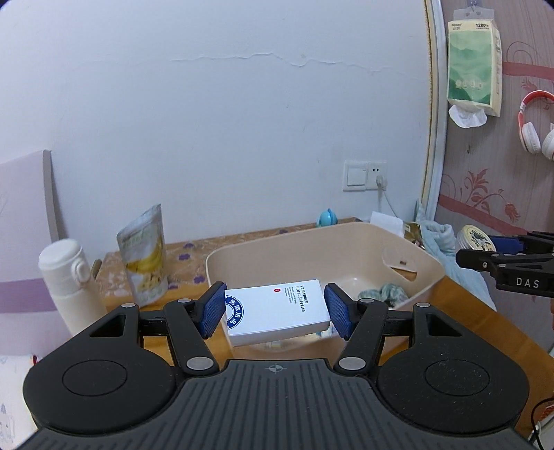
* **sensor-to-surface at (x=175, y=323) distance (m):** 0.081
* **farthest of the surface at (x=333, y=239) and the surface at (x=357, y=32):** surface at (x=357, y=32)
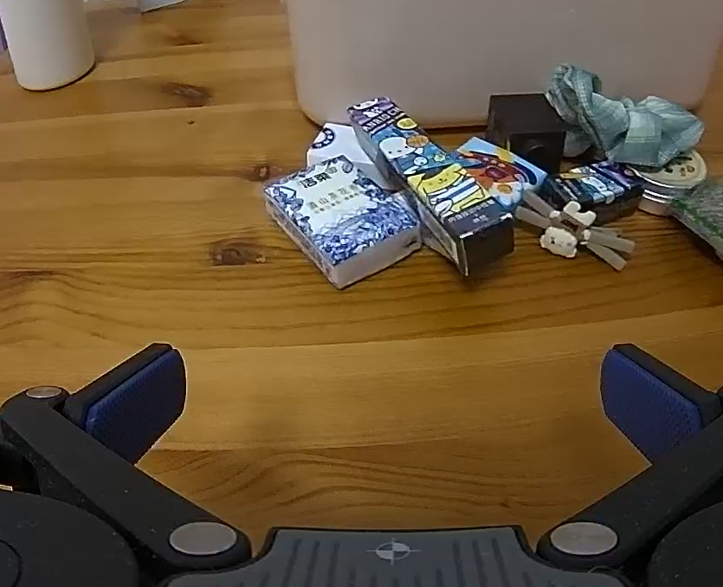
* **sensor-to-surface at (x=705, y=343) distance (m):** 0.257
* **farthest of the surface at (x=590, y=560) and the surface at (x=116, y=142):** surface at (x=116, y=142)
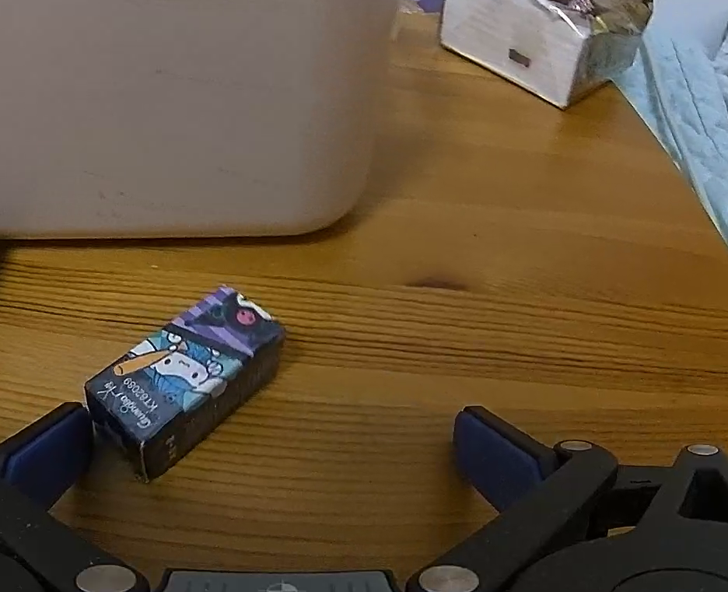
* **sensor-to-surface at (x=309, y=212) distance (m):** 0.194
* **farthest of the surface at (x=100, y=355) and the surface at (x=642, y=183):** surface at (x=642, y=183)
